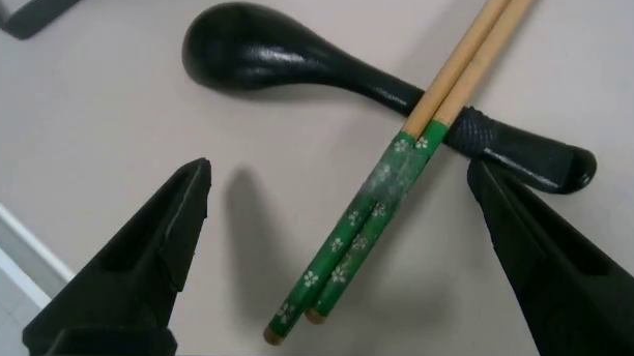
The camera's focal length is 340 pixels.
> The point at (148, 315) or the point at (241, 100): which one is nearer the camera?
The point at (148, 315)
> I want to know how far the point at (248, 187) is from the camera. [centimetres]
16.0 cm
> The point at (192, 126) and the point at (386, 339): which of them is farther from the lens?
The point at (192, 126)
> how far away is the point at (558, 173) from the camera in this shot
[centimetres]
14.0 cm
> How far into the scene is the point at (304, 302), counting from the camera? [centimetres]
12.4 cm
